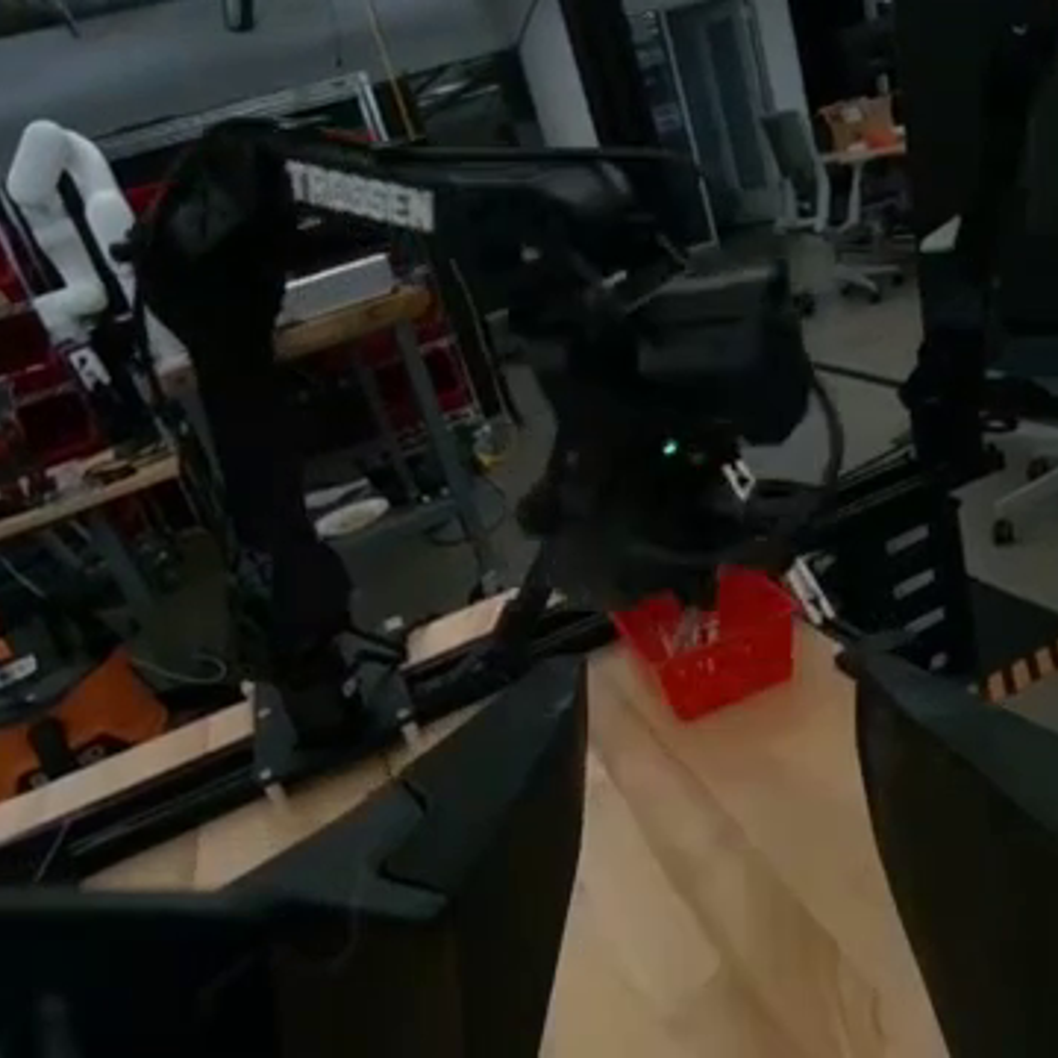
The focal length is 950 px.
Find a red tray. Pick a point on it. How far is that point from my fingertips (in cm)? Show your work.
Where the fingertips would meet: at (744, 703), depth ≈ 11.0 cm
Red tray: at (709, 648), depth ≈ 64.9 cm
Forward = object depth − fingertip depth = 64.9 − 11.0 = 53.9 cm
Right of the fingertips ≈ 2.7 cm
Down from the fingertips ≈ 5.6 cm
Total distance = √(forward² + right² + down²) = √(53.9² + 2.7² + 5.6²) = 54.3 cm
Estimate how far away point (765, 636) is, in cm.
66.1
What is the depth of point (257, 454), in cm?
62.4
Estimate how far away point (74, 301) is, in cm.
226.5
